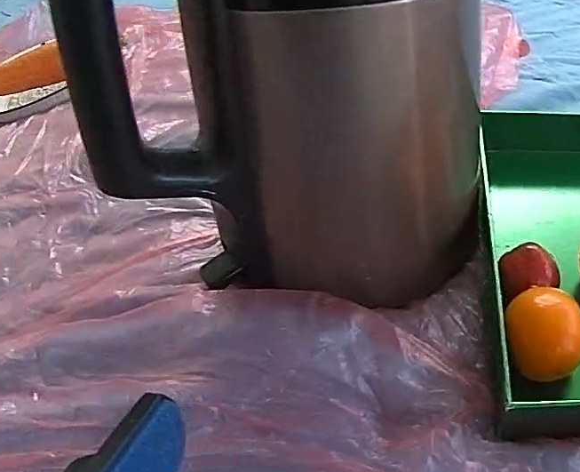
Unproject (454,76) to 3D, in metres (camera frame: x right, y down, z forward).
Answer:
(0.067, -0.067, 0.214)

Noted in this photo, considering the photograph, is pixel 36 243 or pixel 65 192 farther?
pixel 65 192

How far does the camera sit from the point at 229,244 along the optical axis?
0.947 feet

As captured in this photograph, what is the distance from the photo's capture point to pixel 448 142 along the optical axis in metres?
0.233

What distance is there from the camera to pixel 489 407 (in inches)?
8.37

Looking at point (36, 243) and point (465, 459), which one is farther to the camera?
point (36, 243)

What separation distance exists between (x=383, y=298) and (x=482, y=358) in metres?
0.061

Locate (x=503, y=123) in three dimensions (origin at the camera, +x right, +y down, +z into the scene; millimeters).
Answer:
(139, -76, 337)

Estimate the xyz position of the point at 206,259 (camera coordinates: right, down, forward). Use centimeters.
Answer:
(-4.9, 1.3, 31.5)

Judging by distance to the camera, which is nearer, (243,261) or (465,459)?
(465,459)

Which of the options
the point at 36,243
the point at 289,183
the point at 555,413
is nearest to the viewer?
the point at 555,413

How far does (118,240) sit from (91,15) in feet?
0.605

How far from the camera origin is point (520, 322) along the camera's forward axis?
0.699 ft

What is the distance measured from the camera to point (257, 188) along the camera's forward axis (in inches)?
9.82

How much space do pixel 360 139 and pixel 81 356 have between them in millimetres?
178

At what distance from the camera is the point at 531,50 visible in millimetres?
468

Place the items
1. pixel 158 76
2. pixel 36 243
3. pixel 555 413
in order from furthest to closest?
pixel 158 76
pixel 36 243
pixel 555 413

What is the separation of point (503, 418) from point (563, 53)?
40.7 centimetres

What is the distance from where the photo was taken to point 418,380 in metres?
0.224

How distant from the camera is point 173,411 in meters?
0.113

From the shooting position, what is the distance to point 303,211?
24.7 cm

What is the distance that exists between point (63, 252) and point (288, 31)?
224 mm
